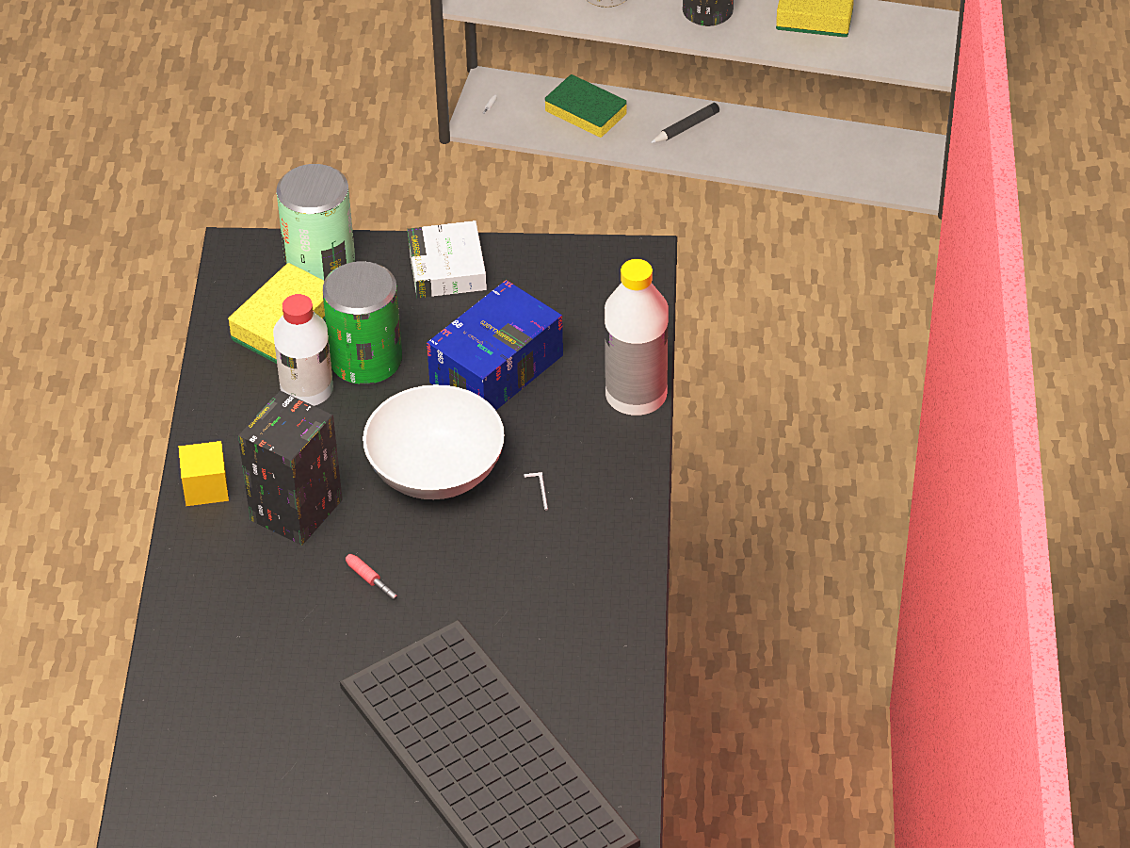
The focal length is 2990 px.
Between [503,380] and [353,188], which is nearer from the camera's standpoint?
[503,380]

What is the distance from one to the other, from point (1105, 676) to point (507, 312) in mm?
1177

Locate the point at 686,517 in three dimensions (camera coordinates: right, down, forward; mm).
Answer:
(162, 125, 4000)

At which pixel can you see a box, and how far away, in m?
(497,345), 2.981 m

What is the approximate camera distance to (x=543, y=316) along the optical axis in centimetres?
300.8

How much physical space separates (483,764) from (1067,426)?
1631mm

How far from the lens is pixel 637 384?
2964mm

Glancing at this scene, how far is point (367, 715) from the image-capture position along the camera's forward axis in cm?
273.4

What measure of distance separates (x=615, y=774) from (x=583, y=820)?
0.231 feet

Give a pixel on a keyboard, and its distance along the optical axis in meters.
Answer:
(481, 749), 2.705 meters

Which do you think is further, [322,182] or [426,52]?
[426,52]

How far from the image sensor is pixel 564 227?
4.379 meters

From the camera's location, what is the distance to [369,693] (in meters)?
2.746

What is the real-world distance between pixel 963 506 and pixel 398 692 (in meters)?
0.565

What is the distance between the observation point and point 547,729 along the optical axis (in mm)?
2719

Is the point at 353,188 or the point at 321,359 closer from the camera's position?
the point at 321,359

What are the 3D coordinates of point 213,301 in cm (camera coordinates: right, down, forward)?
(-36.7, -12.8, 311.5)

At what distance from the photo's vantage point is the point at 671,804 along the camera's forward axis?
12.098 feet

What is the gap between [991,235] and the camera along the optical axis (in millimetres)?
2634
